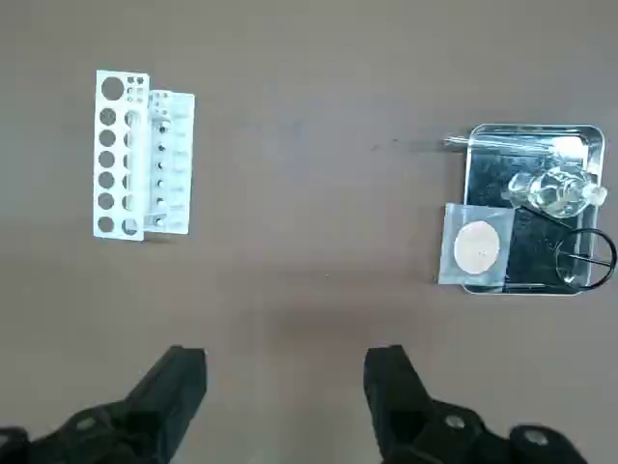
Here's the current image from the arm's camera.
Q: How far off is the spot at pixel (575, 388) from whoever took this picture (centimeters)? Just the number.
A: 62
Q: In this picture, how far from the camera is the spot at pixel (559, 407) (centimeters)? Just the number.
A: 63
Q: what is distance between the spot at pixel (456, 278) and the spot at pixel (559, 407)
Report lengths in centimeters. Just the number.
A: 30
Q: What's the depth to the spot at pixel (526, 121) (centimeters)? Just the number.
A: 57
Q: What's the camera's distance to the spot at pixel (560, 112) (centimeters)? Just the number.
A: 57
